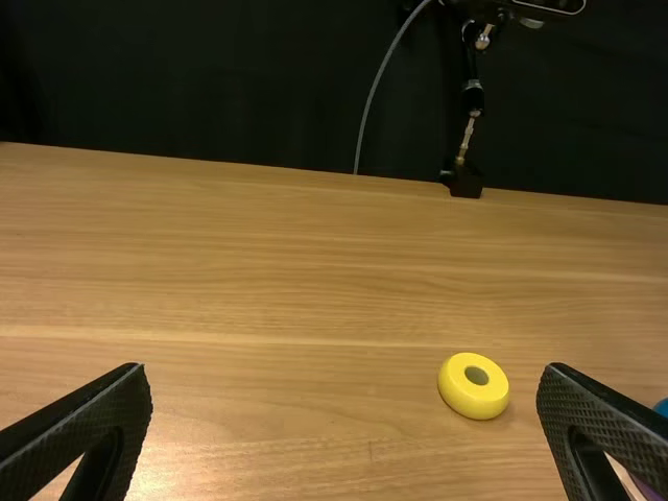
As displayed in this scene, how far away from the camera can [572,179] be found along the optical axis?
0.736m

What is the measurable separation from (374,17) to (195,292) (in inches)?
18.00

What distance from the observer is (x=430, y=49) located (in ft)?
1.953

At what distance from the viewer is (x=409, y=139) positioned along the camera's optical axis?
2.161 ft

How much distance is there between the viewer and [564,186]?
741 millimetres

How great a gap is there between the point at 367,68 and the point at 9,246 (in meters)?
0.490

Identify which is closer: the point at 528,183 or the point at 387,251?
the point at 387,251

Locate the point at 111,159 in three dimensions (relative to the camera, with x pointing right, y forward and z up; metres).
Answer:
(-0.305, 0.546, 0.120)

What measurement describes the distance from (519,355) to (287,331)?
0.621 ft

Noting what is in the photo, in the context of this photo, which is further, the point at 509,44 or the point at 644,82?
the point at 644,82

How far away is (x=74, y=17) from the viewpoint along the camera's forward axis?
534mm

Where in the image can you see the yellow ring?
(474, 386)

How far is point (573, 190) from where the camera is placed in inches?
29.42

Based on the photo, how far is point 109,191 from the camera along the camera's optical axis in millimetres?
469

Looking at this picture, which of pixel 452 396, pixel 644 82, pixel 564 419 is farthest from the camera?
pixel 644 82

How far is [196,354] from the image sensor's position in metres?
0.288

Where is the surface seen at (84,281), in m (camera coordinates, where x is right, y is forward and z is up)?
(-0.209, 0.334, -0.027)

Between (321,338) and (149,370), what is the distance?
12.3 cm
